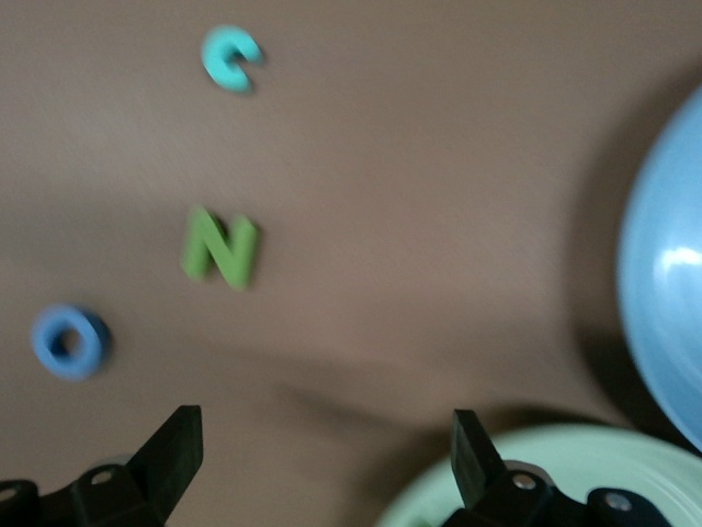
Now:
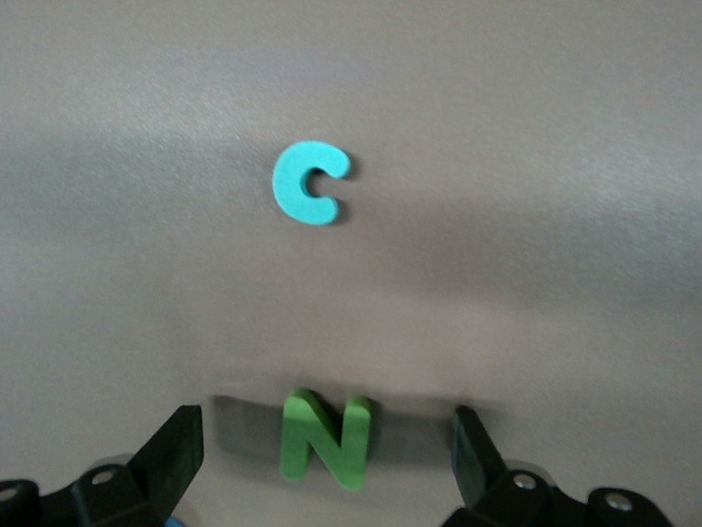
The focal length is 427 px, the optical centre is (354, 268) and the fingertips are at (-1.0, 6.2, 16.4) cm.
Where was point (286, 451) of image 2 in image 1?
[187, 247]
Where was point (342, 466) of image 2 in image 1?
[231, 269]
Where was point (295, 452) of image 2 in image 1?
[195, 250]
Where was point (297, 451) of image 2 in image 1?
[196, 249]
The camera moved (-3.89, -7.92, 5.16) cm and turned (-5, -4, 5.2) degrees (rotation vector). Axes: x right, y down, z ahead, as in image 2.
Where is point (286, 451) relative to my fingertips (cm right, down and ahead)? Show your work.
Match in image 1: (187, 247)
Lens distortion: small
Corrected for the turn = (187, 247) rotated by (5, 4, -5.2) degrees = (217, 224)
Shift in y = 224 - 451 = -227 px
Pixels from centre = 224 - 268 = -44 px
Depth = (focal length * move down - pixels from centre * move ahead) / shift = (427 * (-7.92) - (-44) * 5.16) / (-227) = (-3381.84 - (-227.04)) / (-227) = -3154.8 / (-227) = 13.9 cm
Right of the camera = (x - centre x) * depth / focal length = (286 - 354) * 13.9 / 427 = -2.2 cm
Down from the camera = (y - centre y) * depth / focal length = (451 - 268) * 13.9 / 427 = 6.0 cm
Offset = (right, down, depth) - fingertips = (-2.2, 6.0, 13.9) - (-1.0, 6.2, 16.4) = (-1.2, -0.2, -2.5) cm
Is that point where the fingertips would close? yes
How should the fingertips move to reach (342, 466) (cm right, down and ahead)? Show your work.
Match in image 1: (231, 269)
Lens distortion: small
Corrected for the turn = (231, 269) rotated by (5, 4, -5.2) degrees = (261, 242)
Shift in y = 242 - 466 = -224 px
Pixels from centre = 242 - 268 = -26 px
Depth = (focal length * move down - pixels from centre * move ahead) / shift = (427 * (-7.92) - (-26) * 5.16) / (-224) = (-3381.84 - (-134.16)) / (-224) = -3247.68 / (-224) = 14.5 cm
Right of the camera = (x - centre x) * depth / focal length = (342 - 354) * 14.5 / 427 = -0.4 cm
Down from the camera = (y - centre y) * depth / focal length = (466 - 268) * 14.5 / 427 = 6.7 cm
Offset = (right, down, depth) - fingertips = (-0.4, 6.7, 14.5) - (-1.0, 6.2, 16.4) = (0.6, 0.5, -1.9) cm
Is that point where the fingertips would close? yes
